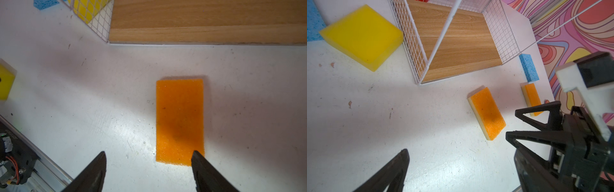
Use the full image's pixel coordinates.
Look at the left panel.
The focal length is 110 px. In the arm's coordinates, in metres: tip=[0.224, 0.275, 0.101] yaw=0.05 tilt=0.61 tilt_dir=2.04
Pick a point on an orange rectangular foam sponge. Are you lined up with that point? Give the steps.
Orange rectangular foam sponge: pixel (180, 121)
Where the gripper would land if it went straight down: (159, 134)
Gap right in the picture ≈ 0.031 m
Gap up in the picture ≈ 0.020 m
Picture right, in the arm's axes = (cos(yaw), sin(yaw)) = (cos(0.05), sin(0.05)) = (0.999, 0.050)
Picture up, in the arm's axes = (-sin(yaw), cos(yaw)) = (-0.050, 0.999)
Move = gap right · picture right + gap up · picture up = 0.031 · (0.999, 0.050) + 0.020 · (-0.050, 0.999) = (0.030, 0.022) m
Target = tip + move = (0.224, 0.275) + (0.030, 0.022) = (0.254, 0.297) m
Distance to move = √(0.030² + 0.022²) = 0.037 m
Lined up (within 0.02 m)? 0.037 ≥ 0.02, so no
